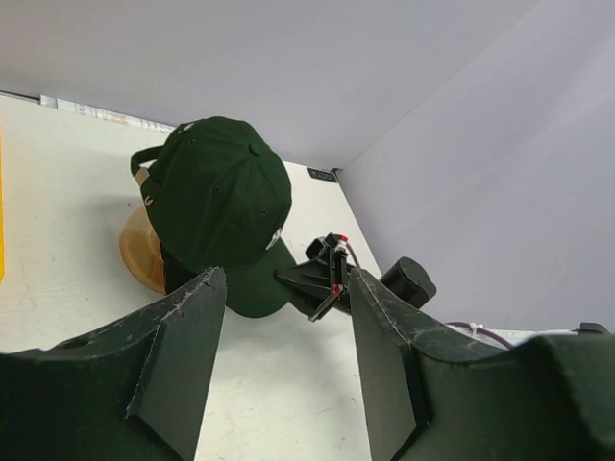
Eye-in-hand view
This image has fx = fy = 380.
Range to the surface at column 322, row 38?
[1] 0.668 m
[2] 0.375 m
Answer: [1] 0.668 m
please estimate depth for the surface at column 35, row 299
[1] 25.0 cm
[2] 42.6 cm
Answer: [2] 42.6 cm
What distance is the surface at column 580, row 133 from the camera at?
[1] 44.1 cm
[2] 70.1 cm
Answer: [2] 70.1 cm
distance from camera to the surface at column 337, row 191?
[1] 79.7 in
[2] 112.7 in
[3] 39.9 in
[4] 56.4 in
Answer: [3] 39.9 in
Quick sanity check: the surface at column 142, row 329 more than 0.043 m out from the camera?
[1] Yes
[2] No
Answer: [1] Yes
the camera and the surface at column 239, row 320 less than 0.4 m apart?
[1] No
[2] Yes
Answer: [1] No
